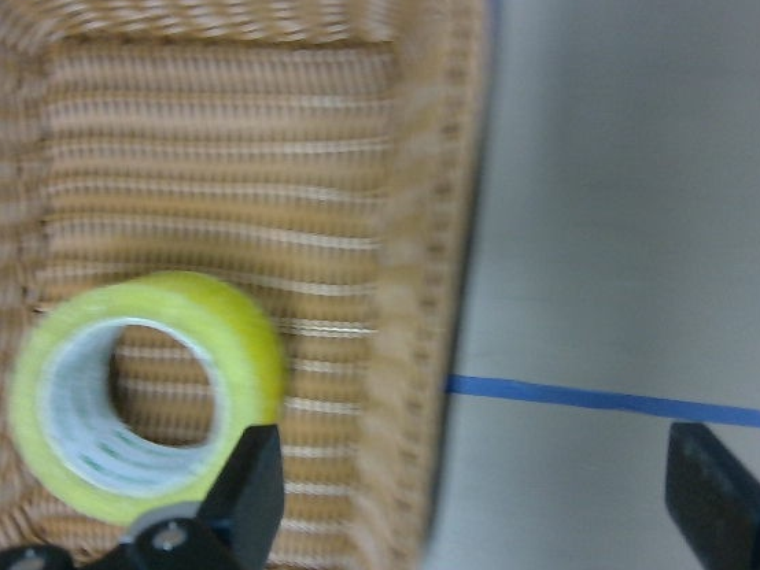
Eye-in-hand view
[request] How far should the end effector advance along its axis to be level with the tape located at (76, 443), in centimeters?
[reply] 10.9 cm
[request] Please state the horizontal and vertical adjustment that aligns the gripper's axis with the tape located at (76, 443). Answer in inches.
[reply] left by 6.6 in / down by 2.2 in
